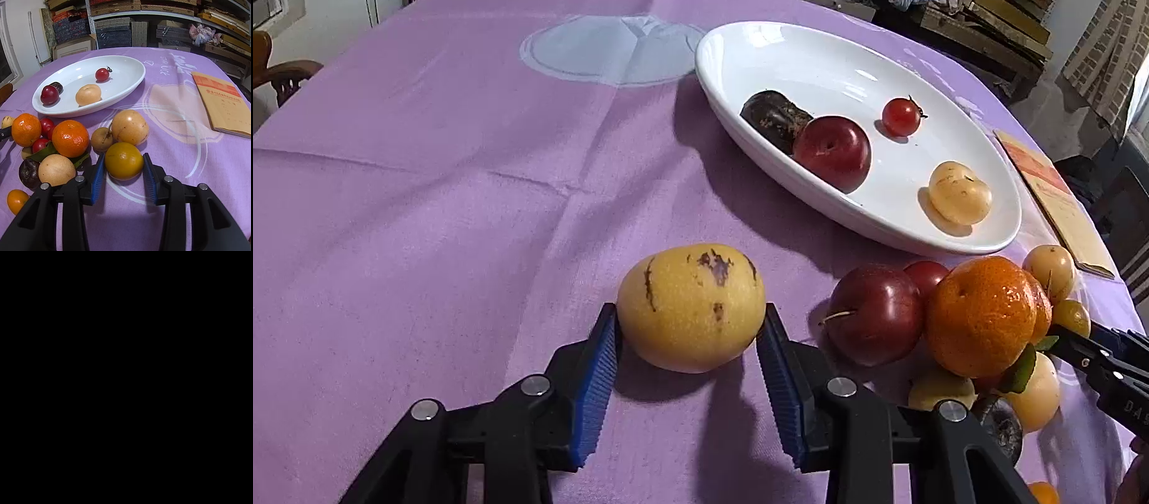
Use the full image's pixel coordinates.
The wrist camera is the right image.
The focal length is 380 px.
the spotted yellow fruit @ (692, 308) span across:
43 mm
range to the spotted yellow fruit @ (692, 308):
101 mm
